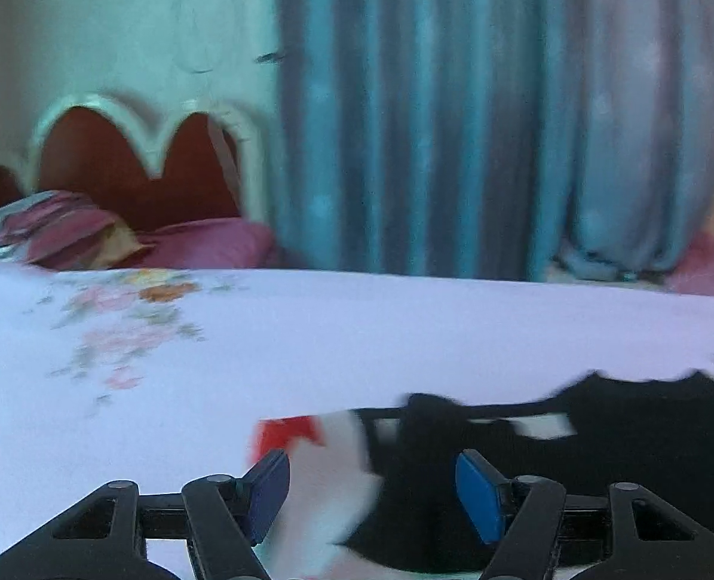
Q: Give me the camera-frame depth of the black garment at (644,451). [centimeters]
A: The black garment at (644,451) sits about 20.5 centimeters away.
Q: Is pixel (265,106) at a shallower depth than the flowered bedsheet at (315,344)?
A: no
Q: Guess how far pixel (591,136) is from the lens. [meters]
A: 1.135 meters, roughly.
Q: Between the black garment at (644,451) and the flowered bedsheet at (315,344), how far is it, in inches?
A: That's roughly 9.2 inches.
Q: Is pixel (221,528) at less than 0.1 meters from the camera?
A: yes
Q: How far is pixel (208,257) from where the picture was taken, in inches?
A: 51.2 inches, roughly.
